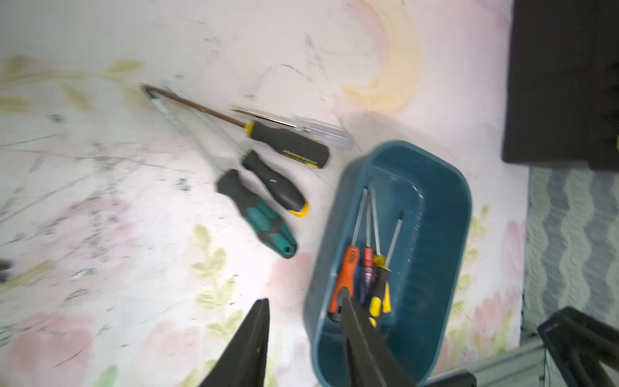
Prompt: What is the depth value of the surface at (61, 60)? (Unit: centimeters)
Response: The camera is 18.6 cm from the surface at (61, 60).

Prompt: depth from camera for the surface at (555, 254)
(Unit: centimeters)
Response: About 41.1 cm.

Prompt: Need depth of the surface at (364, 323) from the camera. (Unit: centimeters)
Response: Depth: 7.7 cm.

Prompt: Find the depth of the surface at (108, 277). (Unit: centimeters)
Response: The depth is 20.1 cm.

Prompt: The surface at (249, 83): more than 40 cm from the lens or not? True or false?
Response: false

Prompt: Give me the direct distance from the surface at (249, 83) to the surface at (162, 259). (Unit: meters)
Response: I'd say 0.191 m.

